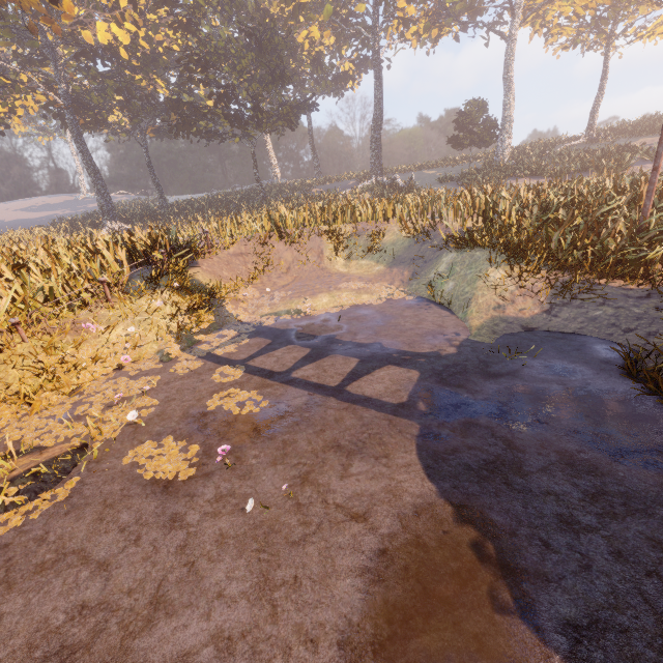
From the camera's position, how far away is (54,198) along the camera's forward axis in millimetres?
74125

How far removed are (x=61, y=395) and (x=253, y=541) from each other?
18.3 feet

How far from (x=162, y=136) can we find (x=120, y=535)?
58.7 m

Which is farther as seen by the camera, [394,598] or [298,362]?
[298,362]

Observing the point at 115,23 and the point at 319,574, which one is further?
the point at 115,23

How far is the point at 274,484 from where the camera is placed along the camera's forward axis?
396 centimetres

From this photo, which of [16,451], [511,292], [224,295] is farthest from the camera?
[224,295]

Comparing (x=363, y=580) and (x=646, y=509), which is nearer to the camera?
(x=363, y=580)

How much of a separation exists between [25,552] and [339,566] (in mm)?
3301

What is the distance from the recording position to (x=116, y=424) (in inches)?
209

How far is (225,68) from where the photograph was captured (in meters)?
30.9

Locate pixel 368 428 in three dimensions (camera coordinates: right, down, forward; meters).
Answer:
(0.52, 1.38, 4.71)

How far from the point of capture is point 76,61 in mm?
34062

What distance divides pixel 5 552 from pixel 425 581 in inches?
168

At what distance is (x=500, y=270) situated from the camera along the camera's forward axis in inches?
325

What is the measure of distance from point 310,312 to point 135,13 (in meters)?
41.2

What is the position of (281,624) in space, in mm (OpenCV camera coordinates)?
(-400, 2331, 2641)

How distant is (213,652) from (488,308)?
7527mm

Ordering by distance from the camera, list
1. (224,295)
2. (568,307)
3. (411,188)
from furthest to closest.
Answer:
(411,188)
(224,295)
(568,307)

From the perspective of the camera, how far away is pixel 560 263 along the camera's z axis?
8008mm

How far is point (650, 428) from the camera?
13.7ft

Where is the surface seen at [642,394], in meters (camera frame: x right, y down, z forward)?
(4.43, 0.89, 4.72)

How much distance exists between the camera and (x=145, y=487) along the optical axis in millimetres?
4117
